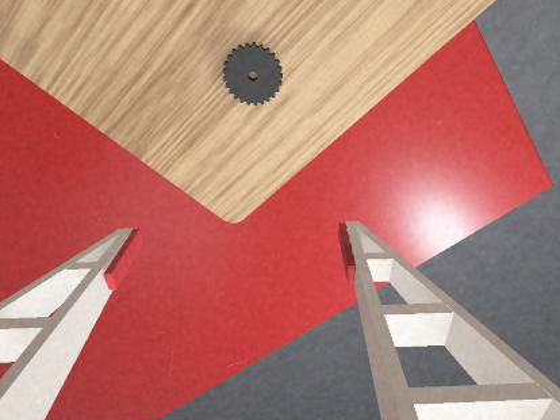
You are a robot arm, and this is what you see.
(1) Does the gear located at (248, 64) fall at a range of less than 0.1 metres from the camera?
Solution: No.
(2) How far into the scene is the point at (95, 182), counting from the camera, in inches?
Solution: Approx. 13.8 inches.
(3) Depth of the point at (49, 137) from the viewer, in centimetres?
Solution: Approx. 32.5 centimetres.
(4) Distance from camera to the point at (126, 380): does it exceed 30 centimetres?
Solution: Yes.
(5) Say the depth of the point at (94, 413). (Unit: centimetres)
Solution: Approx. 58.9 centimetres.
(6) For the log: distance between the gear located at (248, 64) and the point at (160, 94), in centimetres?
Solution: Approx. 8.3 centimetres.
